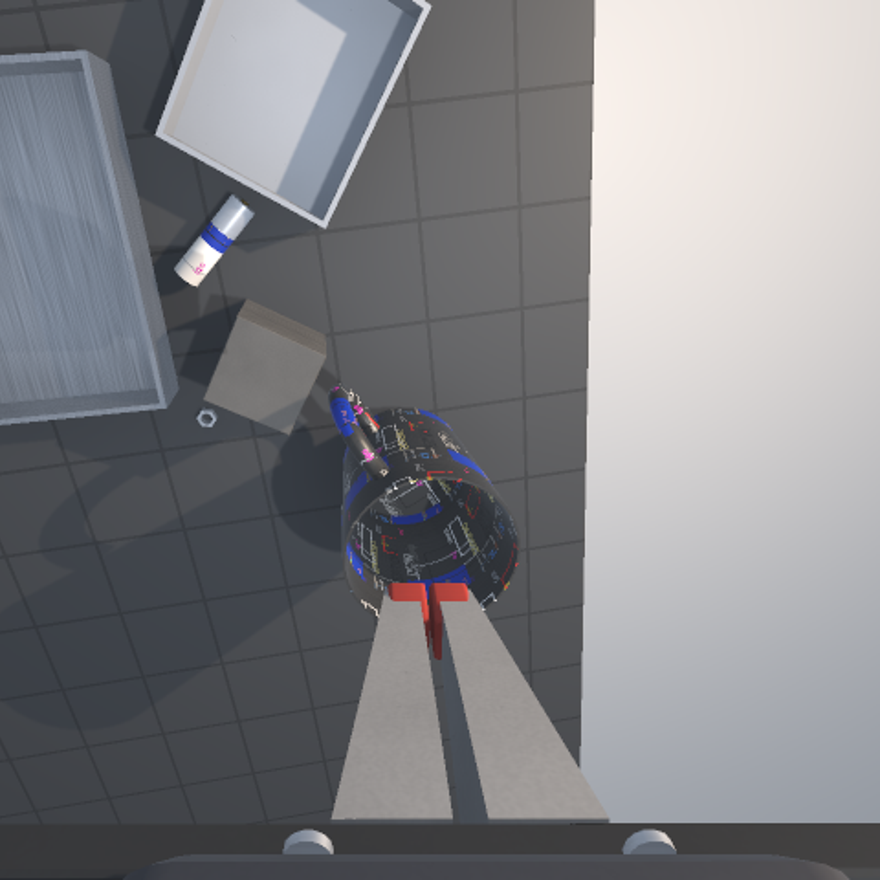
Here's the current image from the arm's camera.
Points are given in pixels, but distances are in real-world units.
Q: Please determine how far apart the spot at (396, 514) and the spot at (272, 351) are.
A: about 14.7 cm
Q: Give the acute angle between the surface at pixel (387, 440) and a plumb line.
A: about 3°
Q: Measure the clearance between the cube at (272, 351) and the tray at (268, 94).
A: about 5.4 cm
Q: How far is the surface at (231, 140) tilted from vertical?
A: about 90°
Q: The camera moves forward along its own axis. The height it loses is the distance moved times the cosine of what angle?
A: about 25°
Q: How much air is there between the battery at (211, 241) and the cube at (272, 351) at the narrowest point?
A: about 2.4 cm
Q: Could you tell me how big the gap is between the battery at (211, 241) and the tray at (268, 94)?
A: about 0.7 cm
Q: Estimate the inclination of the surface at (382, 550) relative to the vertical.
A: about 3°
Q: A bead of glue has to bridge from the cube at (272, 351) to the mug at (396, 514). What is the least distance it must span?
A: about 0.9 cm
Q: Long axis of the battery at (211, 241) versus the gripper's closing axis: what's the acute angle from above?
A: about 48°
